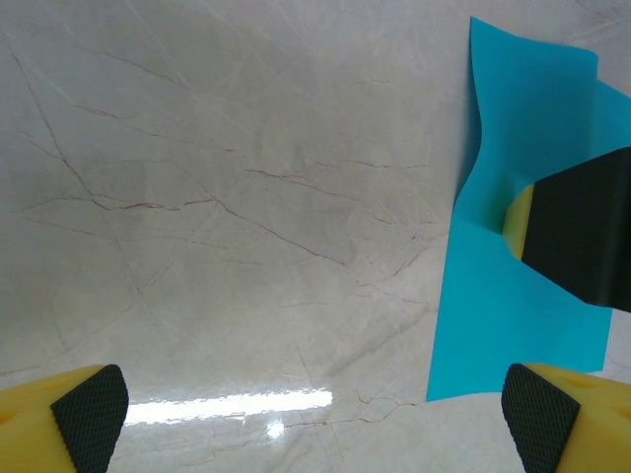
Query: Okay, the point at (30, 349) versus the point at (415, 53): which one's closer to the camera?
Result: The point at (30, 349)
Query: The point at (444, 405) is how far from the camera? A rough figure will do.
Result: 20 cm
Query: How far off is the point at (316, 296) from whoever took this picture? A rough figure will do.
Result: 15 cm
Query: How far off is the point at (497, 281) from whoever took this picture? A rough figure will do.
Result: 21 cm
